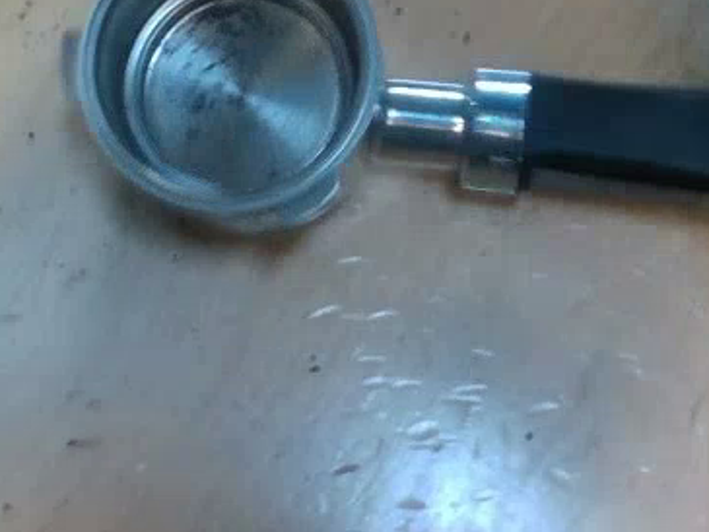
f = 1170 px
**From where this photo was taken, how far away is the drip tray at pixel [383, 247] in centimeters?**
Not in frame.

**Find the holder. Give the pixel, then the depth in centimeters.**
[226, 74], 26.9 cm

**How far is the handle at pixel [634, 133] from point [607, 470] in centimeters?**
7.2

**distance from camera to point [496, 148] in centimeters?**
25.6

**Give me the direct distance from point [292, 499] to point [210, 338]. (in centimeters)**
3.9

